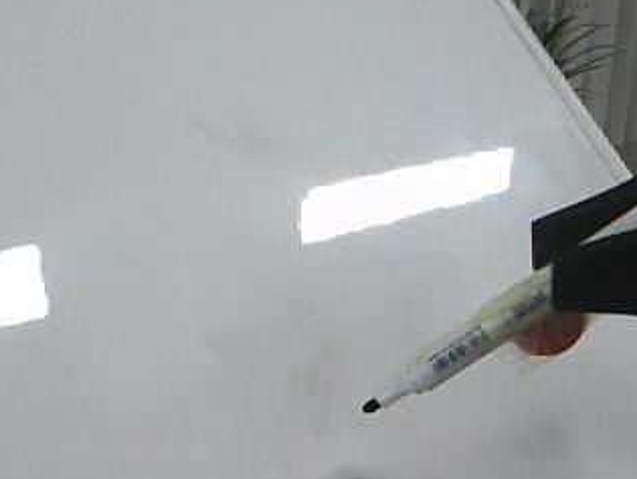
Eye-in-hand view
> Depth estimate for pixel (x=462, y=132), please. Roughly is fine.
61 cm
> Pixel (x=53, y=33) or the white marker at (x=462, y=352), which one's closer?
the white marker at (x=462, y=352)
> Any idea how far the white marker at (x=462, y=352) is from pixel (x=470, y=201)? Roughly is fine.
22 cm
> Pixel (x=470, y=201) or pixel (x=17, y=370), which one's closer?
pixel (x=17, y=370)
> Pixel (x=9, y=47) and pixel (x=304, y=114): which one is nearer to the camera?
pixel (x=9, y=47)
